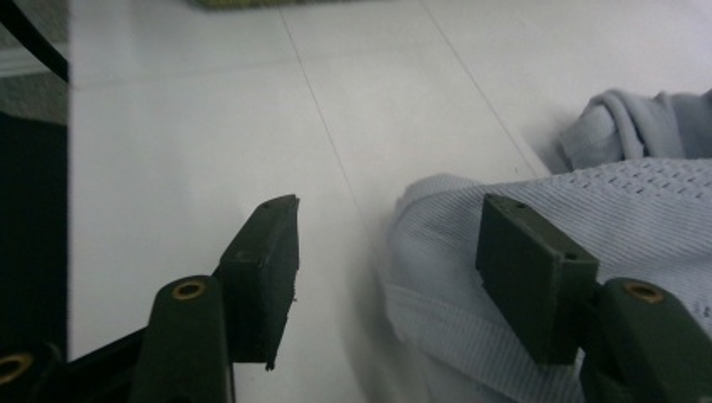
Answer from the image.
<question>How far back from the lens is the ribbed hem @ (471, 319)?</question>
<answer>I'd say 85 millimeters.</answer>
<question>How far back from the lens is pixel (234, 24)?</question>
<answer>I'd say 200 millimeters.</answer>
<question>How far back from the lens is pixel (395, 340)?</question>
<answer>I'd say 134 millimeters.</answer>
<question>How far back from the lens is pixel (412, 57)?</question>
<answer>I'd say 208 millimeters.</answer>
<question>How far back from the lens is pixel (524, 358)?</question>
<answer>I'd say 76 millimeters.</answer>
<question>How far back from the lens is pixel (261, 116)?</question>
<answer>I'd say 174 millimeters.</answer>
